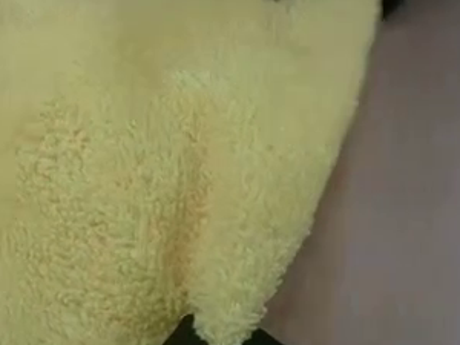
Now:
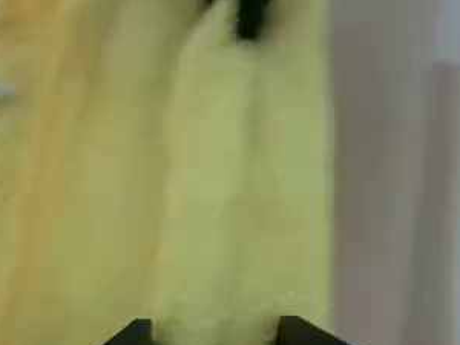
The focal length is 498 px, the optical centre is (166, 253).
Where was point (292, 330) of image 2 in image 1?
on the gripper
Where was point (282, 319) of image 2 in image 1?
on the gripper
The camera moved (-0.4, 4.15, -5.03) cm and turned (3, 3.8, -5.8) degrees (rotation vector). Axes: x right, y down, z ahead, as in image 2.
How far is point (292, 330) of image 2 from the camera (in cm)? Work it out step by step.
Match in image 1: it moves with the camera, so can't triangulate
Estimated depth ≈ 9.8 cm
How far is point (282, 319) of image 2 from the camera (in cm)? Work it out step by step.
Match in image 1: it moves with the camera, so can't triangulate
Estimated depth ≈ 10.5 cm
